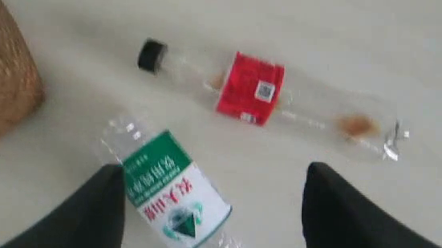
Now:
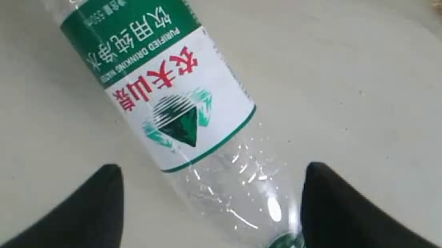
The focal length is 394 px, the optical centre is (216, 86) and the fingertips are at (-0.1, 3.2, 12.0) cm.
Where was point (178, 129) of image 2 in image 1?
[184, 228]
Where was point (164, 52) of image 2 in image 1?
[171, 182]
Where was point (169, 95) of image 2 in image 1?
[176, 208]
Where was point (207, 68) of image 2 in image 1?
[198, 188]
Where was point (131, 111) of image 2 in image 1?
[154, 220]
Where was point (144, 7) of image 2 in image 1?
[158, 157]
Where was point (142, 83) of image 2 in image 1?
[160, 202]
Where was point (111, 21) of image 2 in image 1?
[140, 168]
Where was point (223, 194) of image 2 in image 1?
out of view
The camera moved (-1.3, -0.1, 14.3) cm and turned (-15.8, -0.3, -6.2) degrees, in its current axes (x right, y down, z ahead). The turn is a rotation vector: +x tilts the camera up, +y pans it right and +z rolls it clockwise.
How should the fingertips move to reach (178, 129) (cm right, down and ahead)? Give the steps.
Match in image 1: (184, 228)
Lens distortion: small, but the parallax is too slight for a reliable depth
Depth by eye ≈ 18.4 cm
Right of the camera = (x - centre x) · depth / focal length = (178 - 216) · 18.4 / 394 = -1.8 cm
Down from the camera = (y - centre y) · depth / focal length = (129 - 86) · 18.4 / 394 = 2.0 cm
From the fingertips = (right, down, depth) - fingertips = (-1.8, 2.0, 18.4) - (-0.1, 3.2, 12.0) = (-1.7, -1.2, 6.4) cm
Is that point where the fingertips would close? no
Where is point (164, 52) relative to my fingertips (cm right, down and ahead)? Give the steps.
Match in image 1: (171, 182)
Lens distortion: small, but the parallax is too slight for a reliable depth
Depth by eye ≈ 18.1 cm
Right of the camera = (x - centre x) · depth / focal length = (164 - 216) · 18.1 / 394 = -2.4 cm
Down from the camera = (y - centre y) · depth / focal length = (52 - 86) · 18.1 / 394 = -1.6 cm
From the fingertips = (right, down, depth) - fingertips = (-2.4, -1.6, 18.1) - (-0.1, 3.2, 12.0) = (-2.3, -4.8, 6.1) cm
Is that point where the fingertips would close? no
